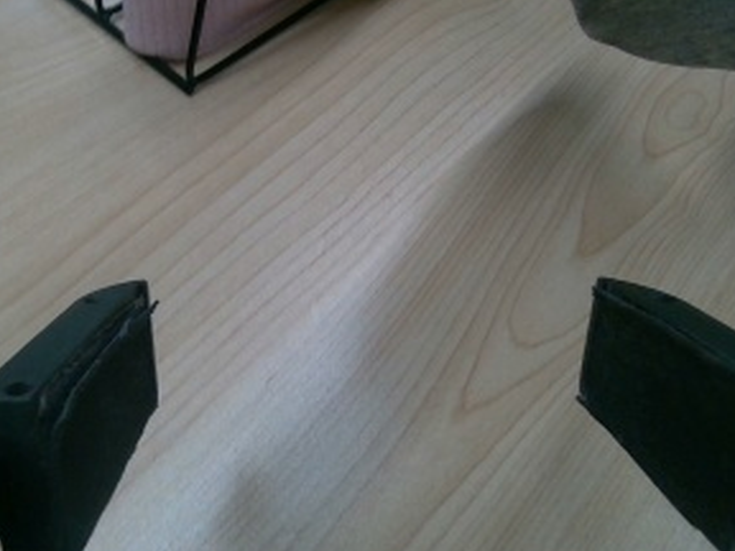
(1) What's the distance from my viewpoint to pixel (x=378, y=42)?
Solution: about 24.3cm
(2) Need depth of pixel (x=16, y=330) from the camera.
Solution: about 16.6cm
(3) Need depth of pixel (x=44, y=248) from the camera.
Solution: about 18.1cm
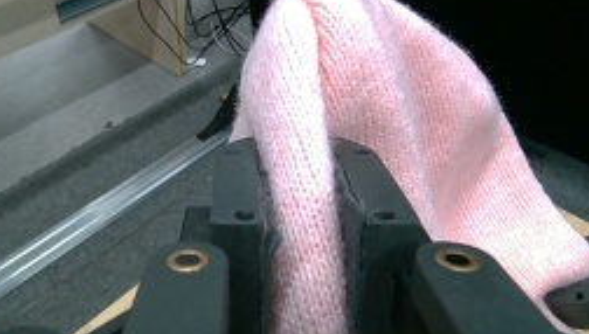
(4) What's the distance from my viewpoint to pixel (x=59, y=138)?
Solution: about 143.9cm
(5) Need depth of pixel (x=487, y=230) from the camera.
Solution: about 19.5cm
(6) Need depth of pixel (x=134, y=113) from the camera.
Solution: about 154.5cm
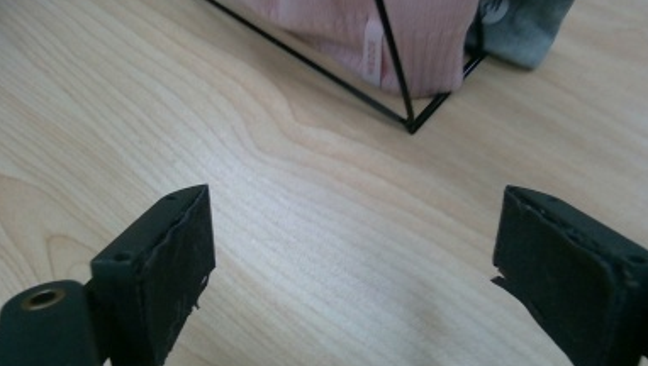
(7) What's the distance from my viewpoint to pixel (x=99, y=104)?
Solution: about 20.0cm
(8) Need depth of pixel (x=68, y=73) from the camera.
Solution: about 21.2cm
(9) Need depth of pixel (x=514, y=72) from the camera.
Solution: about 19.8cm
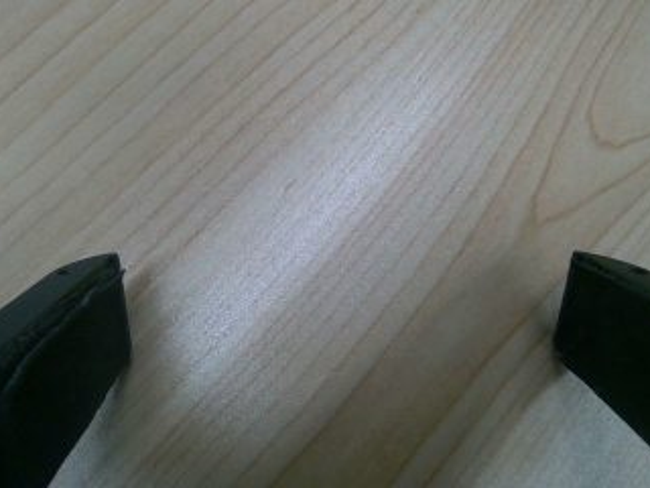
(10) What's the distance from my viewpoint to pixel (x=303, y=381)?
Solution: about 9.5cm
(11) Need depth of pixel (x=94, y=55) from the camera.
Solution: about 11.3cm
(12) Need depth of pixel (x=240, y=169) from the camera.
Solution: about 10.7cm
